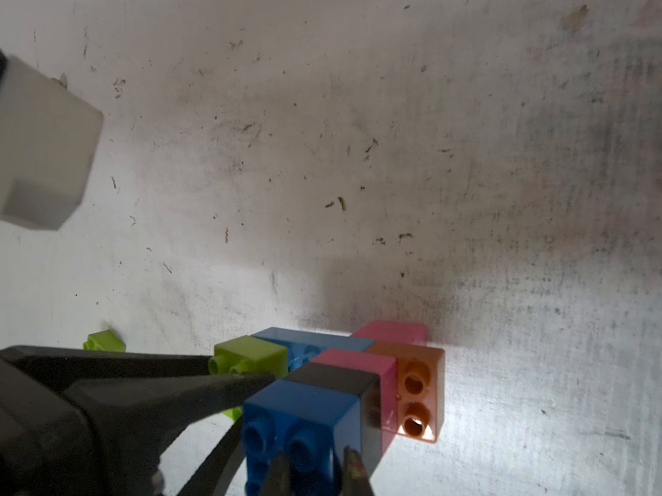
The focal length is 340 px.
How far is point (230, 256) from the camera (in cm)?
25.3
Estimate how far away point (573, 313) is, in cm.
15.8
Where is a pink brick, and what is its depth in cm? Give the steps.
Position in the image: (389, 329)
Edge pixels: (360, 328), (427, 335)
Span in the image = √((427 - 360)² + (335 - 328)²) = 67 px
Physical span ≈ 3.6 cm
Distance from the camera = focal length · physical span / span in the image = 340 · 3.6 / 67 = 18.3 cm
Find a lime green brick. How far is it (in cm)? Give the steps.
Position in the image: (244, 354)
Edge pixels: (214, 354), (287, 359)
Span in the image = √((287 - 214)² + (359 - 354)²) = 73 px
Physical span ≈ 3.8 cm
Distance from the camera = focal length · physical span / span in the image = 340 · 3.8 / 73 = 17.7 cm
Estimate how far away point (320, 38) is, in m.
0.206
